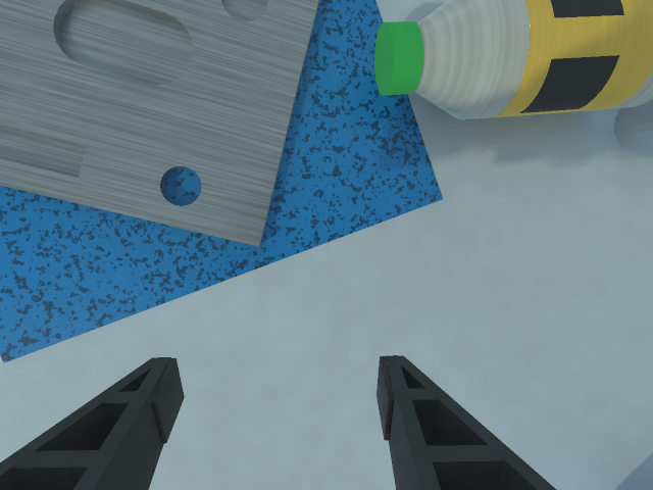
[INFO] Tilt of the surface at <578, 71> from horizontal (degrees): 40°
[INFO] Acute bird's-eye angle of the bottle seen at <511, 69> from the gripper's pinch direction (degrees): 6°
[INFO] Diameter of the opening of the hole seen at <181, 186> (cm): 1.9 centimetres
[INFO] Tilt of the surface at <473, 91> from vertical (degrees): 28°
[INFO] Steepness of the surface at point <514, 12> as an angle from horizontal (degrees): 8°
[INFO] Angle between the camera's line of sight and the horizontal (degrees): 83°
